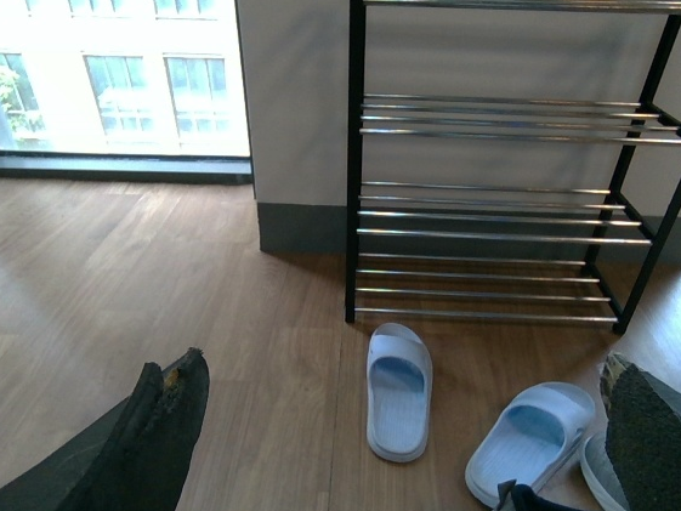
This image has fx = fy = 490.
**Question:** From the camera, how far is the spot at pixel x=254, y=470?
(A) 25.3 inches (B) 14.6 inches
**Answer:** A

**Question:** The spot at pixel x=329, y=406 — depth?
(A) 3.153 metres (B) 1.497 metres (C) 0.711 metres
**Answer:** C

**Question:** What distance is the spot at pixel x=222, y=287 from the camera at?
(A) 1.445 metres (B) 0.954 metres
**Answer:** B

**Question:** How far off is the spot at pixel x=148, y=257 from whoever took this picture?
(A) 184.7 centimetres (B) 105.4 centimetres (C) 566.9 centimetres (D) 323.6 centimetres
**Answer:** B

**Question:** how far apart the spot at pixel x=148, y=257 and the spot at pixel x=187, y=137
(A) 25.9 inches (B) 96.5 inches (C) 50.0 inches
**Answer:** A

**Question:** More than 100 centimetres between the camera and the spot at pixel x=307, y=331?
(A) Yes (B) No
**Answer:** B

